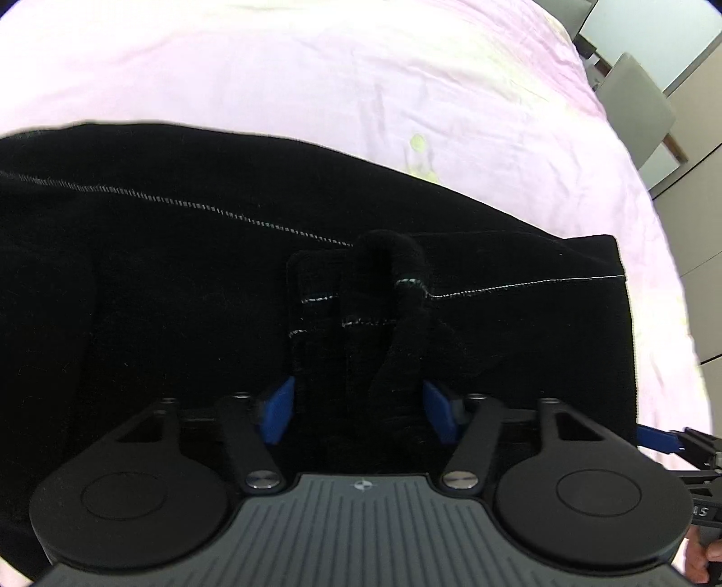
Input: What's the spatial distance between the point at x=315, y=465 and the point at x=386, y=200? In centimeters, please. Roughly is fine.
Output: roughly 15 centimeters
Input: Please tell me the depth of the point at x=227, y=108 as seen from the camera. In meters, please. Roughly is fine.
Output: roughly 0.21 meters
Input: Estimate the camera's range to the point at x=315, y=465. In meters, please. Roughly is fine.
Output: roughly 0.13 meters
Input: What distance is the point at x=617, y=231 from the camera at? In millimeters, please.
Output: roughly 346 millimeters
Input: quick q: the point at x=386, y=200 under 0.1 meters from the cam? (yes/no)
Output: no
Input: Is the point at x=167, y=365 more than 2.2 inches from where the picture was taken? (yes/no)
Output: yes
